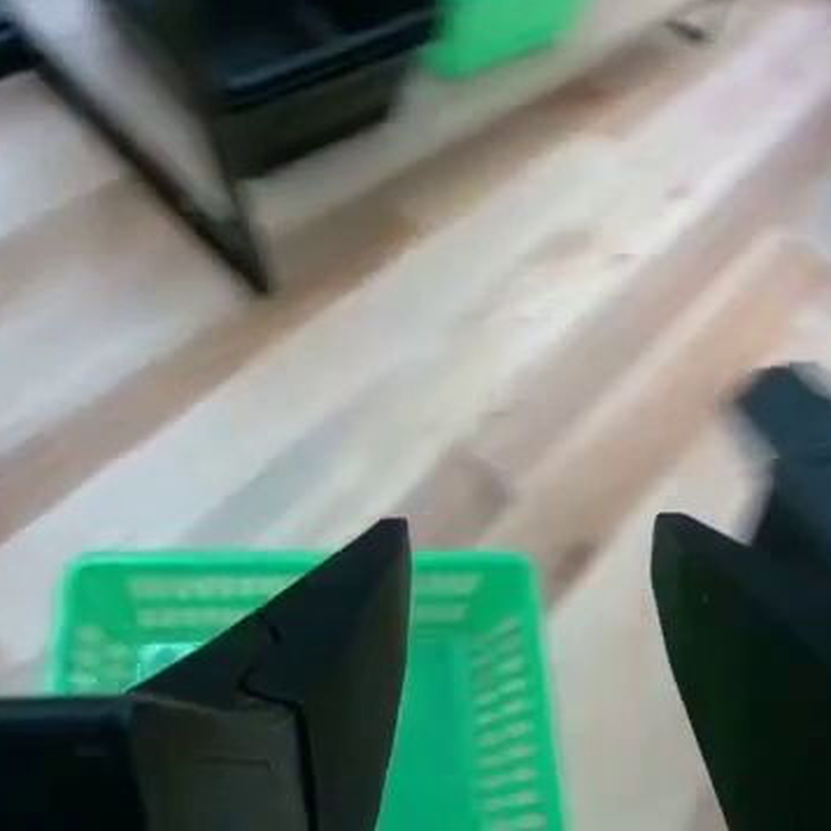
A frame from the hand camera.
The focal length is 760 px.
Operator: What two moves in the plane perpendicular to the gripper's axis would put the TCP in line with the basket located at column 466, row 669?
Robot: Left by 0.9 centimeters, down by 13.9 centimeters
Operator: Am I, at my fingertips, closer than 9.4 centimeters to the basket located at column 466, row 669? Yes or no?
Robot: No
